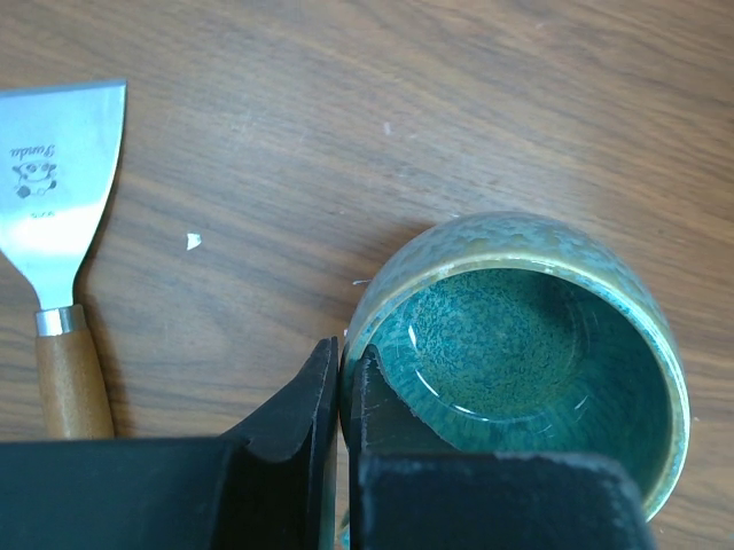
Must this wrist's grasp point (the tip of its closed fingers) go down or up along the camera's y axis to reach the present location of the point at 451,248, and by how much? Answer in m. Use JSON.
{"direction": "up", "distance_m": 0.033}

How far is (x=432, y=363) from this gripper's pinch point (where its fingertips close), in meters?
0.04

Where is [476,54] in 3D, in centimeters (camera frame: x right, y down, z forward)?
(5.0, -11.0, 21.8)

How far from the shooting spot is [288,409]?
0.09 meters

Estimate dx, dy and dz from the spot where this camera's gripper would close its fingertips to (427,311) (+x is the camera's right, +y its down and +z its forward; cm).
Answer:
(2.8, -1.2, 2.3)

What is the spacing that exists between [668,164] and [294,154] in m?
0.20

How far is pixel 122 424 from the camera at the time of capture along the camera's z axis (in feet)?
0.73

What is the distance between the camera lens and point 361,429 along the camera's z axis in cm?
7.8

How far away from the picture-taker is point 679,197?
0.24 metres

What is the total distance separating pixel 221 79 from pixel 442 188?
0.12 meters

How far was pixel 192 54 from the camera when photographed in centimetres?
20.5

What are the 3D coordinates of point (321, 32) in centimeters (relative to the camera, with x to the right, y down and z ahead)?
(-2.5, -11.6, 20.9)

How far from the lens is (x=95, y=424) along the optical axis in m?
0.20

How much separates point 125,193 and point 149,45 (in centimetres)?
6.8

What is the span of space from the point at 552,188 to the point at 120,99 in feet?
0.70

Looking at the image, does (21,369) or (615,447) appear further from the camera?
(21,369)

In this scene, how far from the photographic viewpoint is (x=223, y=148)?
0.21 m

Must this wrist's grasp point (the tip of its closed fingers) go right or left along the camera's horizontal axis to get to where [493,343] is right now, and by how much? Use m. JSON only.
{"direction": "right", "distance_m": 0.053}

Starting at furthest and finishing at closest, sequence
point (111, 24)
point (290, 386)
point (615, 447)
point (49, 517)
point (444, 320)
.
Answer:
point (111, 24)
point (444, 320)
point (615, 447)
point (290, 386)
point (49, 517)

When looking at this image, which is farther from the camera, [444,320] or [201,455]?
[444,320]

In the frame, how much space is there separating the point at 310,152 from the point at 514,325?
124 millimetres

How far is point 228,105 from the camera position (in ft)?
0.69

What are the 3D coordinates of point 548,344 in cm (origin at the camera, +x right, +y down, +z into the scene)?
(6.4, 2.4, 16.3)

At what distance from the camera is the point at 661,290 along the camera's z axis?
0.24 meters

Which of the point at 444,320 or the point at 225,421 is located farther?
the point at 225,421

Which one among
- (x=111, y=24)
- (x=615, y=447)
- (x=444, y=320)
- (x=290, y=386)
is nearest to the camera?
(x=290, y=386)

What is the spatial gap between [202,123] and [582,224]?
0.646 ft
